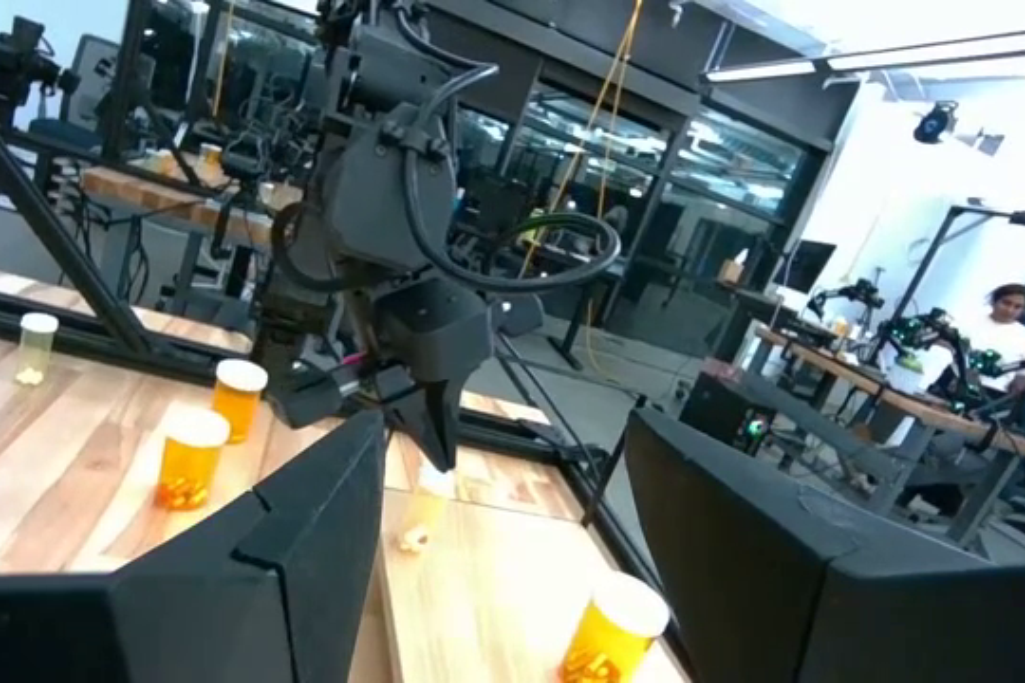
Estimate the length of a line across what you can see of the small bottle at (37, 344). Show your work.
Real span ≈ 6.7 cm
Edge pixels: (33, 386), (40, 314)
Span in the image = √((40 − 33)² + (386 − 314)²) = 72 px
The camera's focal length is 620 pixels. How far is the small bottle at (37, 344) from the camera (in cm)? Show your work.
Distance from the camera = focal length × real span / span in the image = 620 × 6.7 / 72 = 57.7 cm
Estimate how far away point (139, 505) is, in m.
0.453
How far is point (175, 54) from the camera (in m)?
3.246
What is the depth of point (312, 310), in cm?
65.0
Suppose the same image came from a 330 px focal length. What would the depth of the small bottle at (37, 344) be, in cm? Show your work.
Distance from the camera = focal length × real span / span in the image = 330 × 6.7 / 72 = 30.7 cm
